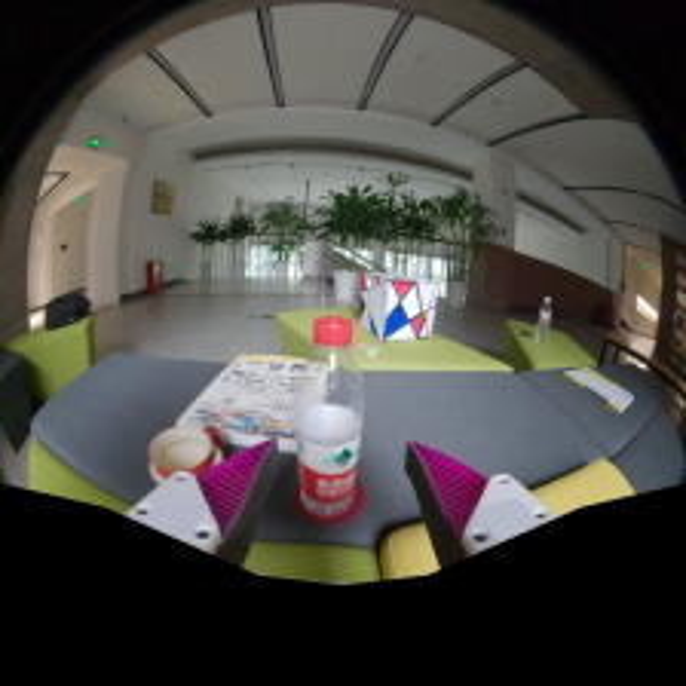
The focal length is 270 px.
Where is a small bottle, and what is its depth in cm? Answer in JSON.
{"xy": [329, 430], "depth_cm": 21.9}
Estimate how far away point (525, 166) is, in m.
3.325
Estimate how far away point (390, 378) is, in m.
0.648
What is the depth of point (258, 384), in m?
0.540
